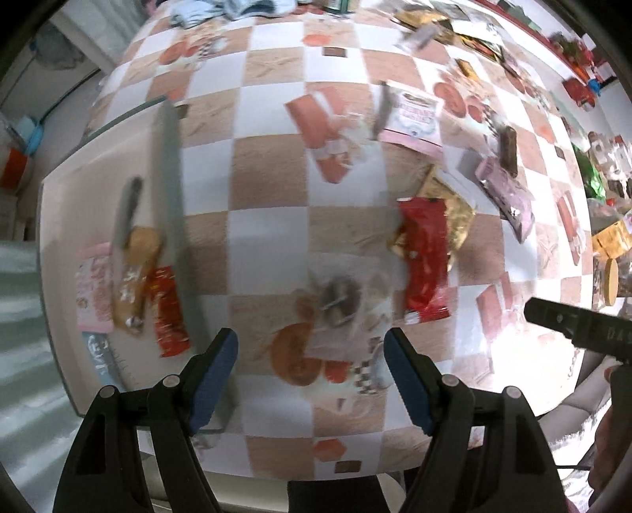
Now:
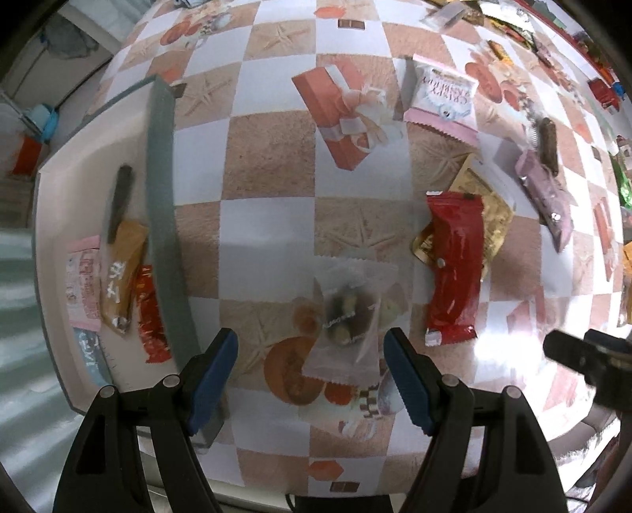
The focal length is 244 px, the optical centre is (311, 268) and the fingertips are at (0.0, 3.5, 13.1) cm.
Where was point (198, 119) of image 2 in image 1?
[203, 139]
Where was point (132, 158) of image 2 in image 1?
[143, 171]
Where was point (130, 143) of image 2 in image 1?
[139, 158]
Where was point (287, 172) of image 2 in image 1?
[284, 186]
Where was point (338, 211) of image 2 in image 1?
[327, 217]
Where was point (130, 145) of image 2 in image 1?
[140, 160]
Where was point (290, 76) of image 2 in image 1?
[282, 102]
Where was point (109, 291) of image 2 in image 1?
[123, 293]
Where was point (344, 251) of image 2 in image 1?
[333, 249]
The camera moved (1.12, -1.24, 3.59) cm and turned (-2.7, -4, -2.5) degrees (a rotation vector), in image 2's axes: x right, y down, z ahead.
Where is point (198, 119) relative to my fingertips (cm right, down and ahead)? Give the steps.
In image 1: (203, 139)
Lens distortion: too large to triangulate
Depth by eye ≈ 17.1 cm
Right of the camera ≈ -10.1 cm
Down from the camera ≈ -13.4 cm
Offset = (right, down, depth) − fingertips = (-10.1, -13.4, 17.1) − (0.0, 3.5, 13.1) = (-10.1, -16.9, 4.0) cm
Is that point where the fingertips would close? no
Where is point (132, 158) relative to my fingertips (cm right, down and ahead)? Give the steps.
In image 1: (143, 171)
Lens distortion: too large to triangulate
Depth by eye ≈ 17.3 cm
Right of the camera ≈ -17.5 cm
Down from the camera ≈ -10.9 cm
Offset = (right, down, depth) − fingertips = (-17.5, -10.9, 17.3) − (0.0, 3.5, 13.1) = (-17.5, -14.4, 4.2) cm
Is that point where the fingertips would close? no
